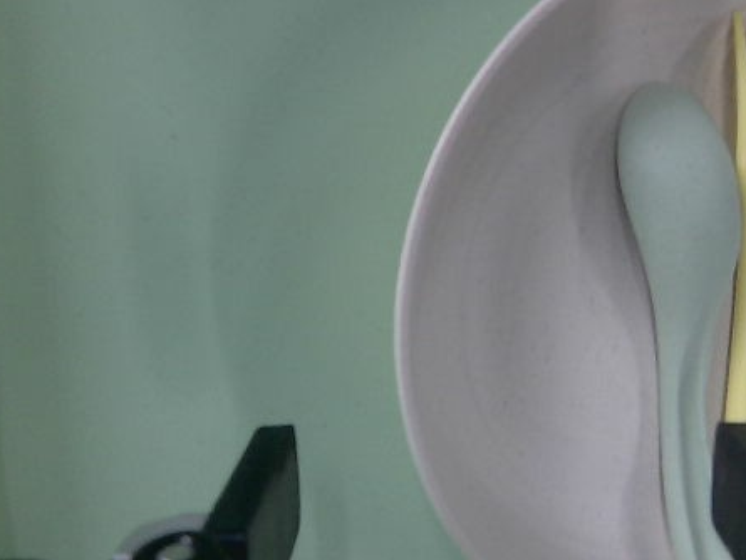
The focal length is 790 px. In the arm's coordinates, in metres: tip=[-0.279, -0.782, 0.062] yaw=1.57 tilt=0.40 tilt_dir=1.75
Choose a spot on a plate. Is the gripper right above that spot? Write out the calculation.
Plate: at (525, 329)
Going straight down, the gripper lands at: (438, 401)
Gap right in the image ≈ 0.025 m
Gap up in the image ≈ 0.014 m
Image right, in the arm's axes = (cos(yaw), sin(yaw)) = (cos(1.57), sin(1.57)) = (0.001, 1.000)
Image up, in the arm's axes = (-sin(yaw), cos(yaw)) = (-1.000, 0.001)
Move = gap right × image right + gap up × image up = 0.025 × (0.001, 1.000) + 0.014 × (-1.000, 0.001) = (-0.014, 0.025) m
Goal = tip + move = (-0.279, -0.782) + (-0.014, 0.025) = (-0.293, -0.757) m
Distance to move = √((-0.014)² + 0.025²) = 0.029 m
Lined up (within 0.02 m)? 0.029 ≥ 0.02, so no
